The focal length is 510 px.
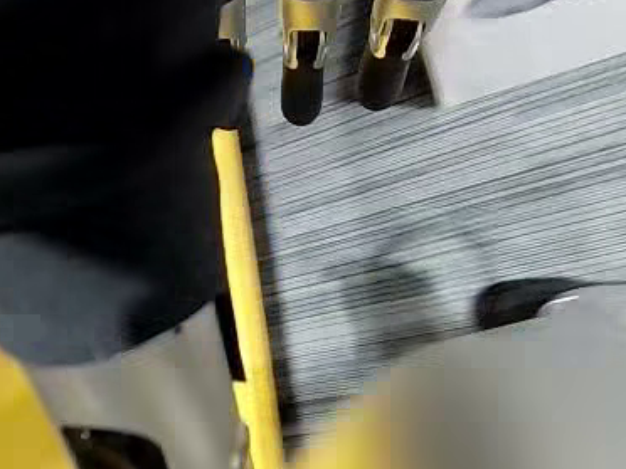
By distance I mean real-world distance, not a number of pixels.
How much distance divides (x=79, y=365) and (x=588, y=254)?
1.806 ft

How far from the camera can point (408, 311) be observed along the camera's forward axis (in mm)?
590

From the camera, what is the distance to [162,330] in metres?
0.069

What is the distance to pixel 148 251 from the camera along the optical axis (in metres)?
0.062

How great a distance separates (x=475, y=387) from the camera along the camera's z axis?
0.465 feet

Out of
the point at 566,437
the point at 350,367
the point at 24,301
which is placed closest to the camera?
the point at 24,301

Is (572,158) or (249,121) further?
(249,121)

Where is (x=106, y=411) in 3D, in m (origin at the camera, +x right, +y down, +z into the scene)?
(-0.030, 0.025, 0.072)

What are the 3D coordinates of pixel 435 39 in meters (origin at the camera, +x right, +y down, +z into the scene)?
(0.106, -0.171, 0.442)

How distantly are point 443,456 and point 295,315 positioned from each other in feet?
1.697

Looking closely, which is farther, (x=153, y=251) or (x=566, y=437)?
(x=566, y=437)

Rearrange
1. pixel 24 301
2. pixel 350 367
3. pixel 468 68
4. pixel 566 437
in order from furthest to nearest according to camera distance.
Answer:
1. pixel 350 367
2. pixel 468 68
3. pixel 566 437
4. pixel 24 301

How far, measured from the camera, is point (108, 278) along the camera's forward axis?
0.200ft

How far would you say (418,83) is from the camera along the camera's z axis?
1.986 ft

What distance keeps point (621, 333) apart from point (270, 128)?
0.564 m

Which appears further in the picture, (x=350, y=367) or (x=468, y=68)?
(x=350, y=367)

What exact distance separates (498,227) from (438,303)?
0.104 meters

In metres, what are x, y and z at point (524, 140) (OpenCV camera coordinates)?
(0.224, -0.102, 0.558)

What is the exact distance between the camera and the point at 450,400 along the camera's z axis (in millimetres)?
139

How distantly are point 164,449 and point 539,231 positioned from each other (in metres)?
0.532

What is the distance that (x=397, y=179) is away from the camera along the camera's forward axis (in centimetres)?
60.5

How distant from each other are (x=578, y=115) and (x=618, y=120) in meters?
0.036

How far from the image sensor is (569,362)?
0.149 m
